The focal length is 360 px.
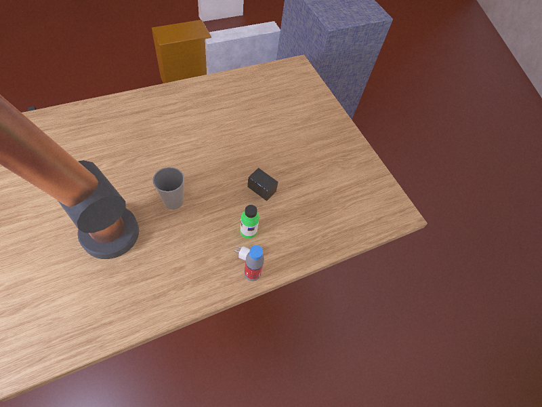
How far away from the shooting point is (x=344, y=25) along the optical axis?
1652 millimetres

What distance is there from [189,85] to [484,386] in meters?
1.755

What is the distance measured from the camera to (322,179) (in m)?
1.103

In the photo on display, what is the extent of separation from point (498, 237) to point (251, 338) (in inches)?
57.97

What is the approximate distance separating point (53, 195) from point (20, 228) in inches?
13.41

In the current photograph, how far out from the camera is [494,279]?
6.163 feet

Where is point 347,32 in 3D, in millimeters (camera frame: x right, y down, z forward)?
(355, -787, 1678)

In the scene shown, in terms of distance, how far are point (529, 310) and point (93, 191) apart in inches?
80.43

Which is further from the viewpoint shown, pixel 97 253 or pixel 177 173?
pixel 177 173

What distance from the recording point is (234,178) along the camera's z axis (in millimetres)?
1070

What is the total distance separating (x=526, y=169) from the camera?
7.592ft

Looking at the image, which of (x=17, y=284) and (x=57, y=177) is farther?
(x=17, y=284)

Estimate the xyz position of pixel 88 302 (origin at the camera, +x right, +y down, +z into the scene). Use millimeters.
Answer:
(-424, 229, 845)

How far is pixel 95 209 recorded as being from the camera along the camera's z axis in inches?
29.12

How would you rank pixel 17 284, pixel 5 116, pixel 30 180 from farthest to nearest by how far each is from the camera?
pixel 17 284
pixel 30 180
pixel 5 116

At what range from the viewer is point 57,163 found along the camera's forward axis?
0.624 meters

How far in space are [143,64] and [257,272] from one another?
2.089 m

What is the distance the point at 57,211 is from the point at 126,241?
22.5 centimetres

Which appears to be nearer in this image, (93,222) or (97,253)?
(93,222)

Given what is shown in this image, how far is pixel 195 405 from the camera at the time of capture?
56.91 inches

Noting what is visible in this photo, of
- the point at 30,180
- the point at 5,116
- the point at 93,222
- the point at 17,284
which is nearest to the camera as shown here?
the point at 5,116

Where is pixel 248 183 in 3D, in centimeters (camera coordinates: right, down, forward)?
(-6.3, -5.7, 103.9)

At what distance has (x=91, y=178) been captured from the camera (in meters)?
0.729
